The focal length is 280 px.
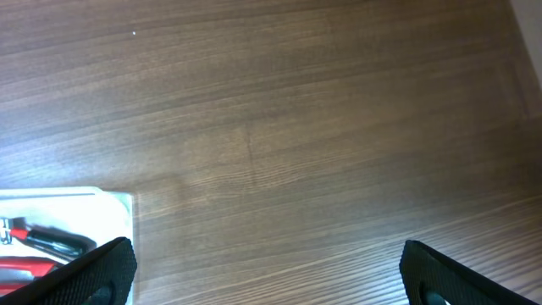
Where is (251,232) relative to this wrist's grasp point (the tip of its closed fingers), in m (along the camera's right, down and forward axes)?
(-0.025, 0.083, 0.304)

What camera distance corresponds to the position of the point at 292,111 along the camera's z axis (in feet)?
1.39

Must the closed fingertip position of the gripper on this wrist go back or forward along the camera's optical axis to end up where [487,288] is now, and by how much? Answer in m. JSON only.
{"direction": "back", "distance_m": 0.033}

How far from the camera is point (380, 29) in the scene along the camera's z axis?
0.45m

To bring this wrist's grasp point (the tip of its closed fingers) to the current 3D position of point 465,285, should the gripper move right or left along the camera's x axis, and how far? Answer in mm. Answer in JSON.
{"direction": "right", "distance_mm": 47}

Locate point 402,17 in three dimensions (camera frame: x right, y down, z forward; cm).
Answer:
(22.2, -22.2, 45.1)

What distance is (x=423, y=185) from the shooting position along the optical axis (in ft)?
1.38

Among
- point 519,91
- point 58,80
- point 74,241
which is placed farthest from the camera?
point 519,91

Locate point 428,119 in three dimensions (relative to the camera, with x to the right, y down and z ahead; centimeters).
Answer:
(25.4, -5.2, 43.4)

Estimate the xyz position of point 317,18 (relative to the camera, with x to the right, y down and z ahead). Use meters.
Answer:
(0.079, -0.216, 0.442)

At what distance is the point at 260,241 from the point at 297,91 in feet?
0.76

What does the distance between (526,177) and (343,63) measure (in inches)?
13.49

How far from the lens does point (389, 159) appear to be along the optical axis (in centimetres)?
42.3

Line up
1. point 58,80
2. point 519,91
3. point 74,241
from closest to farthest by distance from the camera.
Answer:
1. point 74,241
2. point 58,80
3. point 519,91

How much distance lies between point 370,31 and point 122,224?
0.48 m

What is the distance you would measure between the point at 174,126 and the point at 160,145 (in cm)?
3.5

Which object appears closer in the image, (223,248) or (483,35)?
(223,248)

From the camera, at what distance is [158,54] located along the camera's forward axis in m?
0.42

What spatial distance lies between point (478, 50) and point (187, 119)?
48.8cm

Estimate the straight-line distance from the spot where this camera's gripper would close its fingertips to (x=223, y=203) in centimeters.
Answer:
31.6

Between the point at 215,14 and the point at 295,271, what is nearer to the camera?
the point at 295,271

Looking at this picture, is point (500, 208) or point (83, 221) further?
point (500, 208)

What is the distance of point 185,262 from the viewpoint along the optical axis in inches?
15.31

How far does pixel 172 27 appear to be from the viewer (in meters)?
0.43

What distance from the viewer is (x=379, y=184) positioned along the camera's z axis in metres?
0.42

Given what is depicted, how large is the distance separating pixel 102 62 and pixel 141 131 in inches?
4.92

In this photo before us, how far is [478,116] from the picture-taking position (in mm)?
439
